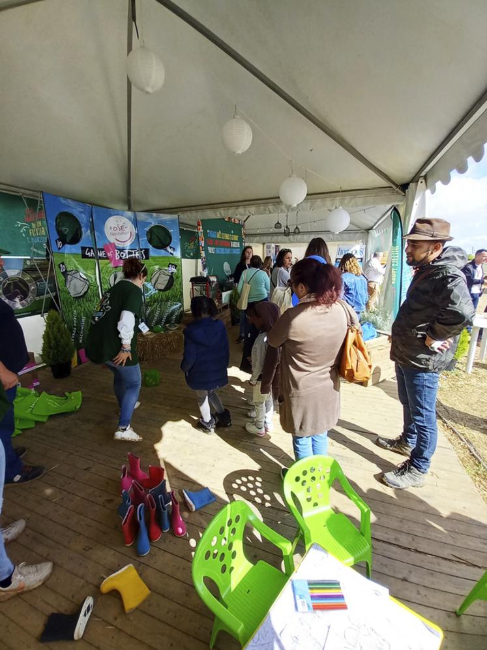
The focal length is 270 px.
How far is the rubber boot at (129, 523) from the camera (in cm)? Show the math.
Endpoints: (130, 505), (130, 546)
True size ≈ 25.5 cm
Size in the image = 546 − 505 = 41 px
Distance = focal length × true size / size in the image = 270 × 25.5 / 41 = 167.9 cm
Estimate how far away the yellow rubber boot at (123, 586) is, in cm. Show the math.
Endpoints: (100, 593), (136, 569)
True size ≈ 22.8 cm
Size in the image = √((136 − 100)² + (593 − 569)²) = 43 px
Distance = focal length × true size / size in the image = 270 × 22.8 / 43 = 143.2 cm
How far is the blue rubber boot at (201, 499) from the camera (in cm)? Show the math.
Endpoints: (182, 498), (216, 498)
True size ≈ 24.8 cm
Size in the image = 216 − 182 = 34 px
Distance = focal length × true size / size in the image = 270 × 24.8 / 34 = 196.9 cm
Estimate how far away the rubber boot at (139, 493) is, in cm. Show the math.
Endpoints: (132, 480), (137, 506)
True size ≈ 17.3 cm
Size in the image = √((137 − 132)² + (506 − 480)²) = 26 px
Distance = focal length × true size / size in the image = 270 × 17.3 / 26 = 179.7 cm
